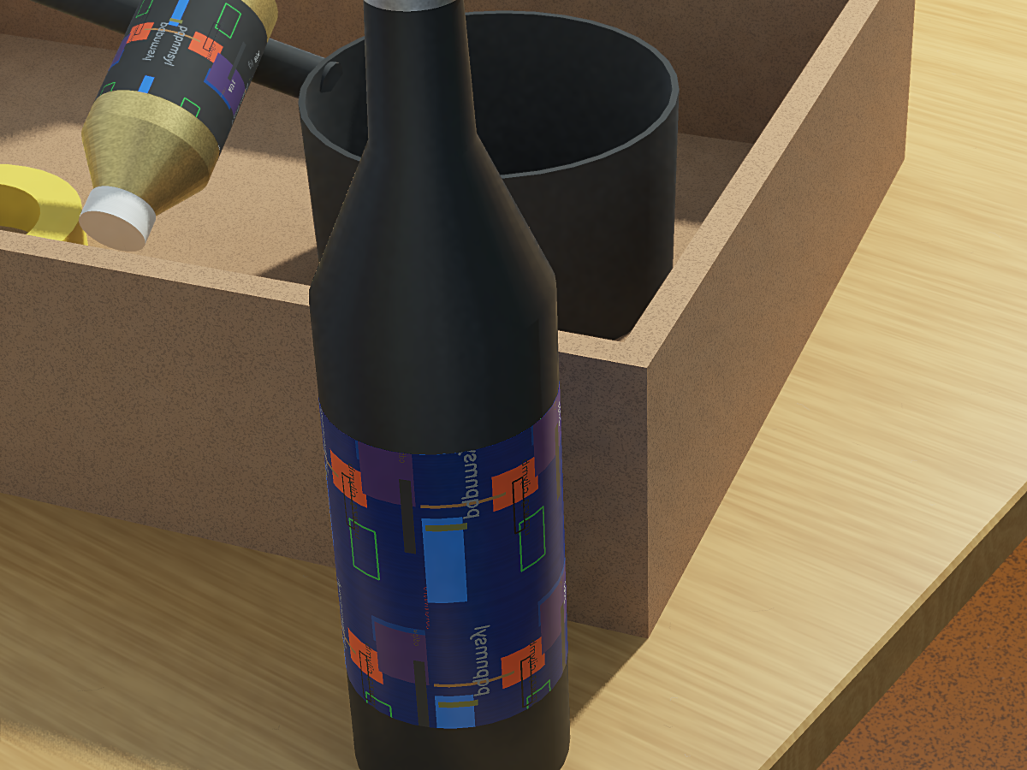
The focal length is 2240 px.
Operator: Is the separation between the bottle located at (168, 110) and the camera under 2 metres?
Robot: yes
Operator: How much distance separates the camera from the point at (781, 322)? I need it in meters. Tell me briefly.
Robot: Close to 0.943 metres.
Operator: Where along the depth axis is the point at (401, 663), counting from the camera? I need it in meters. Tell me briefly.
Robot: Depth: 0.723 metres.
